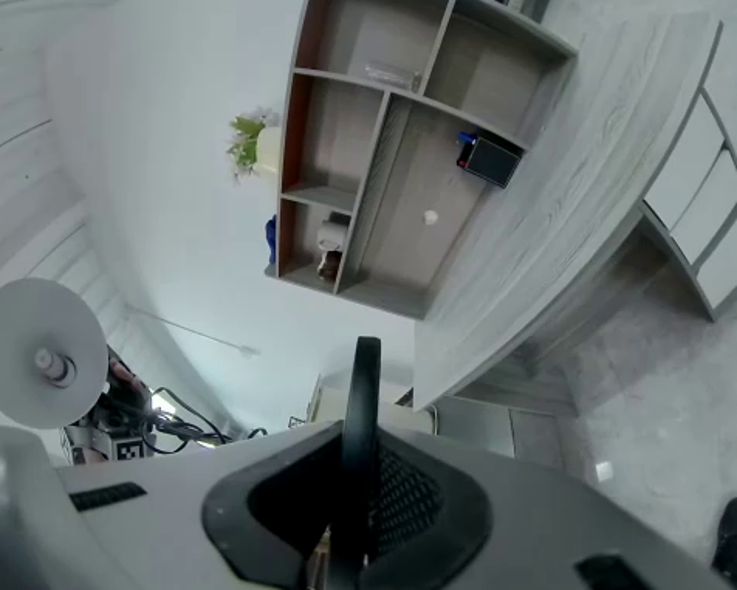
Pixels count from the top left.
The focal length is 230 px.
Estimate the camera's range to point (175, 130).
58.0 centimeters
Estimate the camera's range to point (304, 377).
171.3 centimeters
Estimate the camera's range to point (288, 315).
123.4 centimeters
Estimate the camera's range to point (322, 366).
155.5 centimeters
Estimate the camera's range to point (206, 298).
125.2 centimeters
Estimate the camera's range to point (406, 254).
82.4 centimeters
